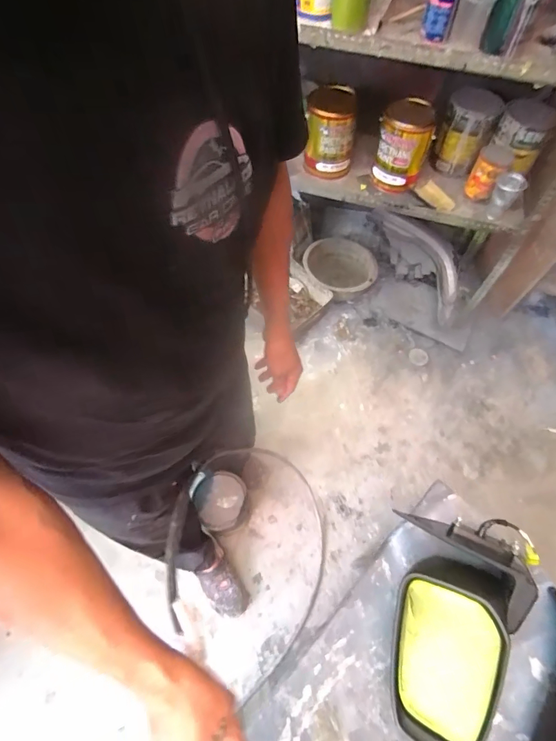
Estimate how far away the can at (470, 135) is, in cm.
123.5
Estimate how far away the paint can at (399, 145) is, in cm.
116.0
